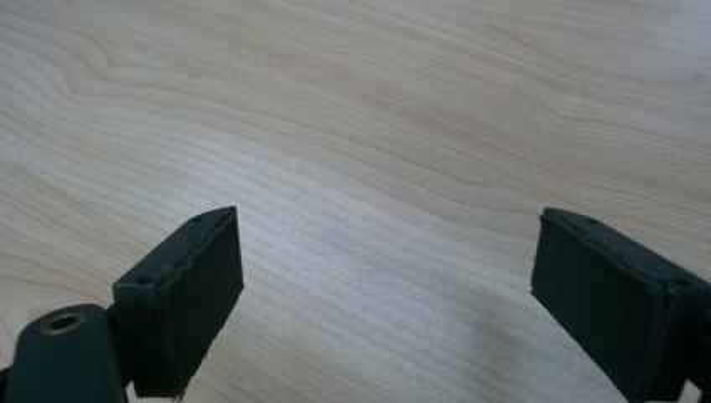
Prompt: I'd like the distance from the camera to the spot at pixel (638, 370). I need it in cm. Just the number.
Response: 6.4

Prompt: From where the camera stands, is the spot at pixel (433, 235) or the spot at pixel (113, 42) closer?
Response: spot at pixel (433, 235)

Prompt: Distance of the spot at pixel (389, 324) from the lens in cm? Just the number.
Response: 12.9

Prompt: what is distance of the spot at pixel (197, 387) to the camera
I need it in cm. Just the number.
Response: 12.5

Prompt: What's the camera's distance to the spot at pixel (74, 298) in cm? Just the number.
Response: 14.5

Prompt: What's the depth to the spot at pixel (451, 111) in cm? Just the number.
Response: 17.0

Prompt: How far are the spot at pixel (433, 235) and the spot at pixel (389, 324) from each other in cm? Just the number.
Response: 3.8

